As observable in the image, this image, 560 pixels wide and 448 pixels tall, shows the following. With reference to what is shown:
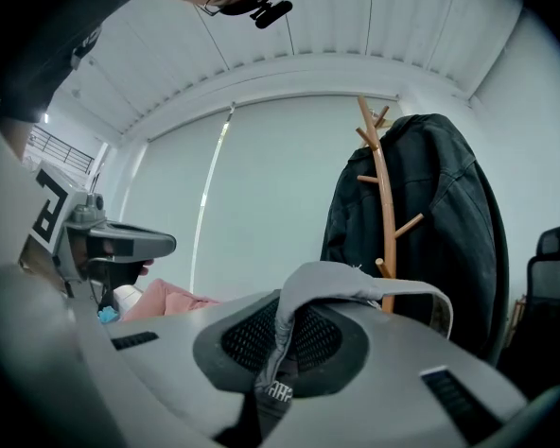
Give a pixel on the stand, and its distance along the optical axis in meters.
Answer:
(385, 211), 0.354 meters

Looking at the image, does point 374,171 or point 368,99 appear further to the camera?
point 368,99

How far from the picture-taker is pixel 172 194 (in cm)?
131.0

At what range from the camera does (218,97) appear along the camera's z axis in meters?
1.321

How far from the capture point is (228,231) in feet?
3.456

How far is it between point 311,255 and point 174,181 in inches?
62.28

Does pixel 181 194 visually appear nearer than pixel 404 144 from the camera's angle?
No

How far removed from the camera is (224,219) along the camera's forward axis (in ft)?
3.551

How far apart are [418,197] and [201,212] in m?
1.365

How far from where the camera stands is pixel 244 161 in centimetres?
116.1

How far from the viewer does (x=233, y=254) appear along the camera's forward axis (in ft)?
3.300

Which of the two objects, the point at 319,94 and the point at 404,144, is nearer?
the point at 404,144

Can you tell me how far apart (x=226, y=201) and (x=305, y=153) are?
73.5 centimetres

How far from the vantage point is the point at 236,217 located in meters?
1.059

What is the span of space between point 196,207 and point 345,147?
135.9cm

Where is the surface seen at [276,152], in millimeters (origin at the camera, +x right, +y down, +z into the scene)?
(-30, -589, 1105)

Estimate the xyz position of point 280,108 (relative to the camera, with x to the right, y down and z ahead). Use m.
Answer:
(-0.005, -1.190, 1.229)

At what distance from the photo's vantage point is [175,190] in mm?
1309
